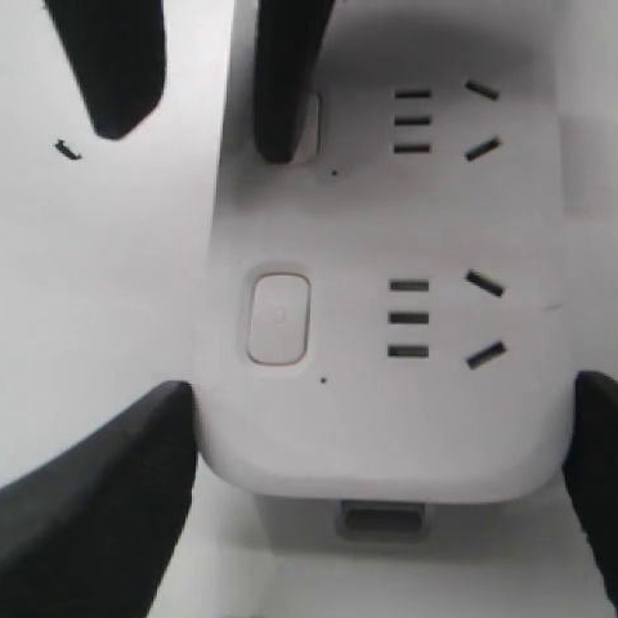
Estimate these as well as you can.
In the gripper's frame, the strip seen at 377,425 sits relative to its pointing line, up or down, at 0.9 cm up.
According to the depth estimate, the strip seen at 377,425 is 11.0 cm from the camera.
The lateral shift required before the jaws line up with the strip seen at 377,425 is 0.1 cm left.
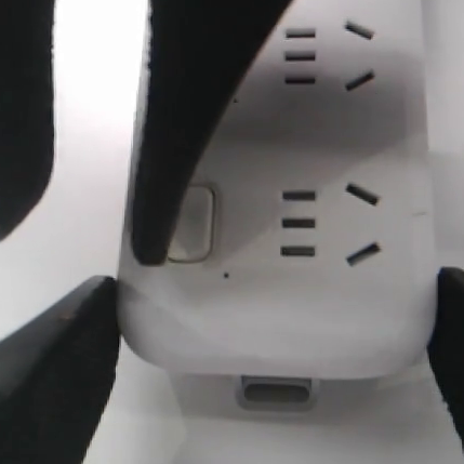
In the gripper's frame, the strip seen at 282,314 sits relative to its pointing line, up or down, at 1.0 cm up.
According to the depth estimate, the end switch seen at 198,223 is 11.7 cm from the camera.
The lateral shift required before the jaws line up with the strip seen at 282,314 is 0.1 cm right.
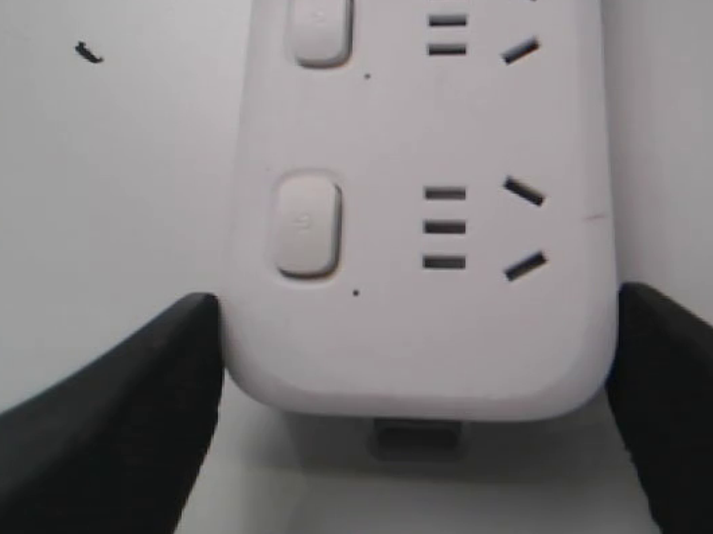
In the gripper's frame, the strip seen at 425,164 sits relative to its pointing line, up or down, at 3.4 cm up.
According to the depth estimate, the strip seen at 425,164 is 11.8 cm from the camera.
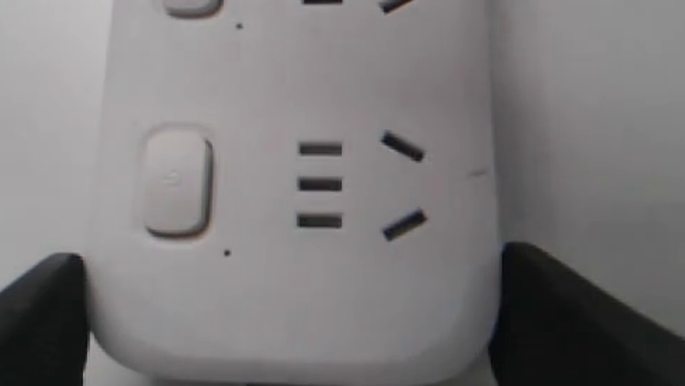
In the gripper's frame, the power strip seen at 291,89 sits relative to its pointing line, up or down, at 3.8 cm up.
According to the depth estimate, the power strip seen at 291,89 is 12.0 cm from the camera.
